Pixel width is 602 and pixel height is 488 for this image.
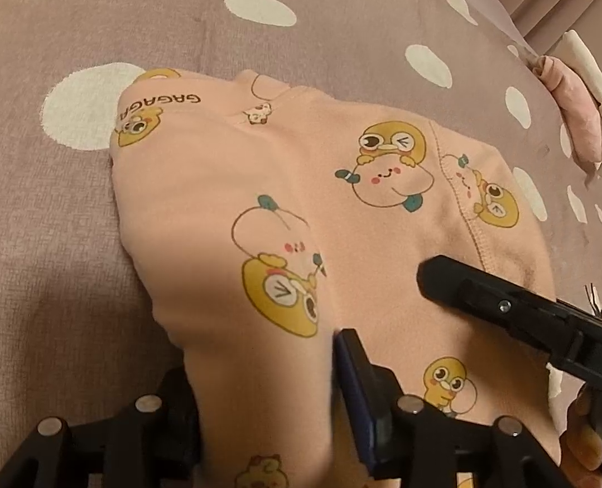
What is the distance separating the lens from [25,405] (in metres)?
0.076

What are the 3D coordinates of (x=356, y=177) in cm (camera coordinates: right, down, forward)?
(2.5, -3.0, 15.2)

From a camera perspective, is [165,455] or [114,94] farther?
[114,94]

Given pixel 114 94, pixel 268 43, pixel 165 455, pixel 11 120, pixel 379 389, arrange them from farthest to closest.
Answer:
1. pixel 268 43
2. pixel 114 94
3. pixel 11 120
4. pixel 379 389
5. pixel 165 455

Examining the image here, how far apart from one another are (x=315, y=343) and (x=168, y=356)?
0.175ft

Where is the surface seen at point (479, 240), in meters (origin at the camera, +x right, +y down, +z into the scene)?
(0.087, -0.002, 0.149)

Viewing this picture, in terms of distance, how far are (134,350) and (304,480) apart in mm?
71

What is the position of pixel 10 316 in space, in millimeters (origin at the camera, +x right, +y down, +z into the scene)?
(-103, 24, 86)

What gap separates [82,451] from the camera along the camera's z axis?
0.184 feet

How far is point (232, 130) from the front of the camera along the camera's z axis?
0.135 metres

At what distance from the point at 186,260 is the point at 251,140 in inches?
2.59

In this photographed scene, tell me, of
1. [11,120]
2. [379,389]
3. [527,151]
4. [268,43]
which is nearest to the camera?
[379,389]

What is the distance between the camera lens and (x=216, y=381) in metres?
0.081

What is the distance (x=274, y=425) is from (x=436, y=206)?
12.3cm

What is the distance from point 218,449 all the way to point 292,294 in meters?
0.048

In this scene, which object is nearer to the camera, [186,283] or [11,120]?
[186,283]

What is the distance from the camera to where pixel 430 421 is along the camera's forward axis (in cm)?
6.9

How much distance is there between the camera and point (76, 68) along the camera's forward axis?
0.477 ft

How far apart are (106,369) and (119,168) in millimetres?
75

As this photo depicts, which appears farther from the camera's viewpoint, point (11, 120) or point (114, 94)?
point (114, 94)

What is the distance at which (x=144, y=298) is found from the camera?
0.114 meters

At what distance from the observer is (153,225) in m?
0.101

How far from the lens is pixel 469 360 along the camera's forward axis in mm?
134
